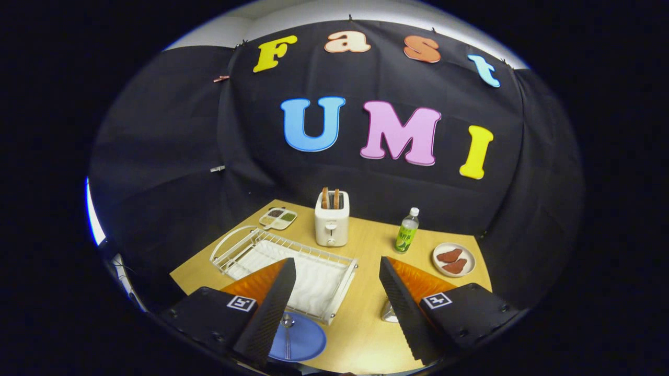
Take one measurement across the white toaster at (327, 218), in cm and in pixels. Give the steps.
Actual span ~ 11.4 cm
Opposite edges: (314, 218), (348, 218)
Span in the image = 348 - 314 = 34 px
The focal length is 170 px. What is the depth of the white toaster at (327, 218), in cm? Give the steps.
Depth = focal length * actual span / span in the image = 170 * 11.4 / 34 = 57.0 cm
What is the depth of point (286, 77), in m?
0.646
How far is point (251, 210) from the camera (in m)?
1.004
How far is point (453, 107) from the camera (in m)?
0.549
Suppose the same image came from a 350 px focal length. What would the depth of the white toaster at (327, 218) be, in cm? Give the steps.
Depth = focal length * actual span / span in the image = 350 * 11.4 / 34 = 117.4 cm
